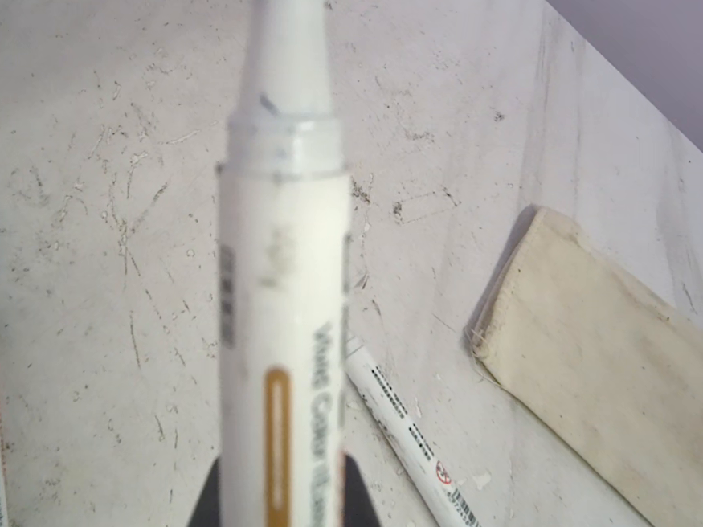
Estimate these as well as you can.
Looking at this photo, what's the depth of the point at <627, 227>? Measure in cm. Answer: approximately 40.7 cm
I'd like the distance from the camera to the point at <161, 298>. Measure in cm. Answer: approximately 22.9 cm
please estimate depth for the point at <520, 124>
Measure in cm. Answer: approximately 40.4 cm
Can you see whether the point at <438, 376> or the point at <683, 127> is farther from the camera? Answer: the point at <683, 127>
